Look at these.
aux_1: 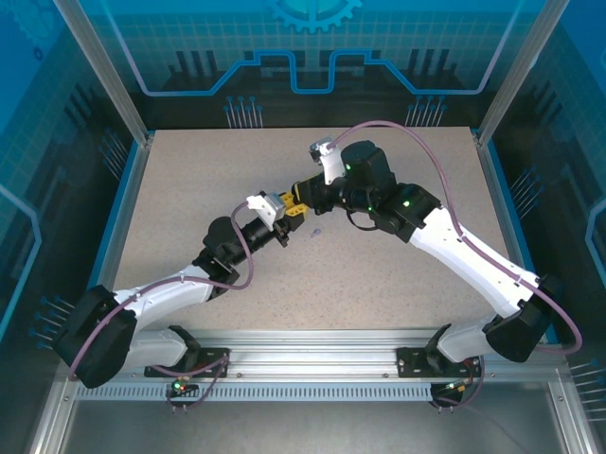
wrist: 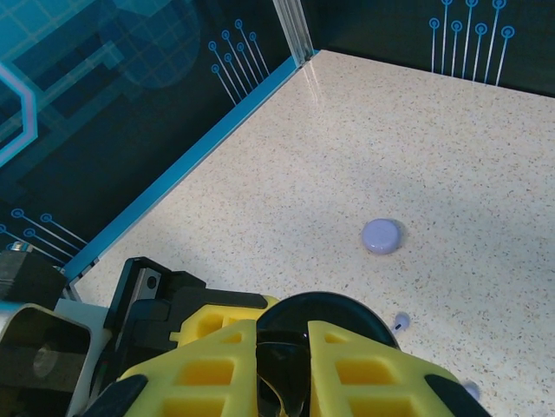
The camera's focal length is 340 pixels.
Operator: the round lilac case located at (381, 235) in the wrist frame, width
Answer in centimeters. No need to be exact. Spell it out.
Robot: Five centimetres.
